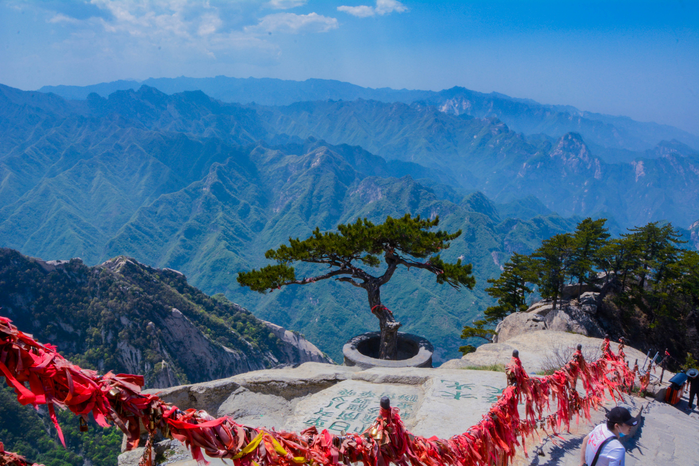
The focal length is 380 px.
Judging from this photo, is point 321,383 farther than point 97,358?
No

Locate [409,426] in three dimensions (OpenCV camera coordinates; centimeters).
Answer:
(107, 343, 682)

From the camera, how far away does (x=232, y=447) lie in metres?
3.00

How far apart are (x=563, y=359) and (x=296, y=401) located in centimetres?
695

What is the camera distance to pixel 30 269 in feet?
157

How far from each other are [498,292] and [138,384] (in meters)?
32.1

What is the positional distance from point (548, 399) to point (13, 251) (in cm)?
6493

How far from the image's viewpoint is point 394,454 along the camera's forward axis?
3.97m

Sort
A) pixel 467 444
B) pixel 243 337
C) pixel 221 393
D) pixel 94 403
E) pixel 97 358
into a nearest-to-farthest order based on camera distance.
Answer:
pixel 94 403 → pixel 467 444 → pixel 221 393 → pixel 97 358 → pixel 243 337

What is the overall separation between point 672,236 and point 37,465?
108ft

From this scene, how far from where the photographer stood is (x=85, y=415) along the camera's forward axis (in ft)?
8.59

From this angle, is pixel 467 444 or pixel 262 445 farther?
pixel 467 444

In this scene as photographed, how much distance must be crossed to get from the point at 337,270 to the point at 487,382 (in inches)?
257

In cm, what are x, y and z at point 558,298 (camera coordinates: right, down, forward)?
(1500, 466, 2758)

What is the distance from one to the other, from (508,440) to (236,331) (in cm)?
5941

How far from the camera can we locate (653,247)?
980 inches

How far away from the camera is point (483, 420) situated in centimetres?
522

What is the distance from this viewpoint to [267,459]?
3215 millimetres

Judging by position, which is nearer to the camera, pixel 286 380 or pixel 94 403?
pixel 94 403

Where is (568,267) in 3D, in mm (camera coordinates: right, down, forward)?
(14733, 2305, 25875)

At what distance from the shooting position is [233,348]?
54.2 metres

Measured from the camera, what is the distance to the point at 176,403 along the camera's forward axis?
8.05 meters

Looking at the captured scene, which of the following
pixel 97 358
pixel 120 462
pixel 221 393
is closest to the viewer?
pixel 120 462
